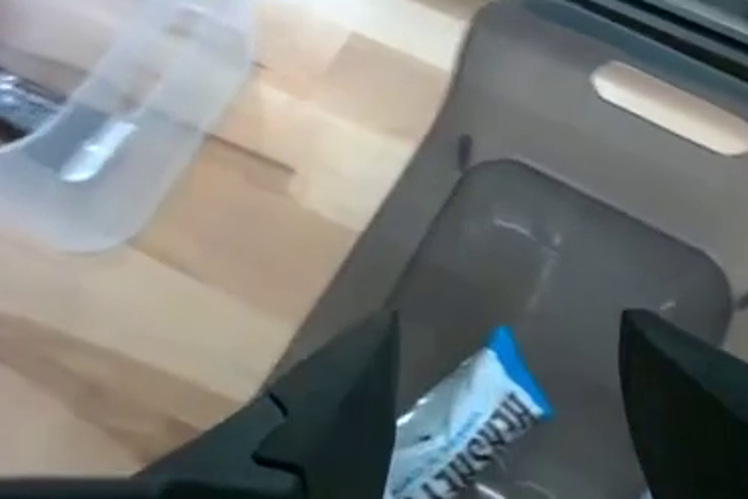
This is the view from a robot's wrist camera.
Are your fingers closer to the blue-and-white candy seen at (458, 429) or the grey bin seen at (678, 221)?
blue-and-white candy
